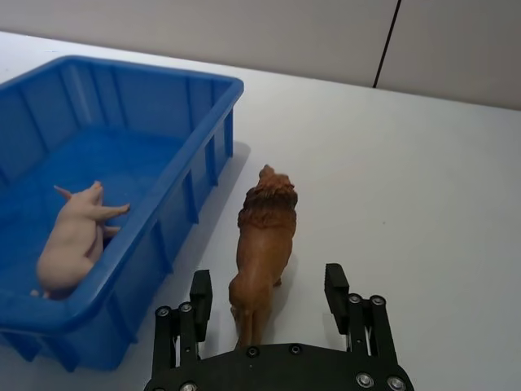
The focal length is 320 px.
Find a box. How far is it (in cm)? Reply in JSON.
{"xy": [195, 175], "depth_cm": 22.6}
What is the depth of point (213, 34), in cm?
48.1
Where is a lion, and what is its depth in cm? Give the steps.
Position in the image: (264, 236)
Edge pixels: (237, 253), (288, 260)
Span in the image = √((288 - 237)² + (260 - 253)²) = 51 px
True span ≈ 2.8 cm
Distance = focal length × true span / span in the image = 320 × 2.8 / 51 = 17.6 cm
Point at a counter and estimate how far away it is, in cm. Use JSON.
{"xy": [407, 178], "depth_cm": 31.2}
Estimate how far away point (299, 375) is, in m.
0.102
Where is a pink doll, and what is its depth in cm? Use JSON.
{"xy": [68, 243], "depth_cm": 18.3}
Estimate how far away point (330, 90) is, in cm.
44.6
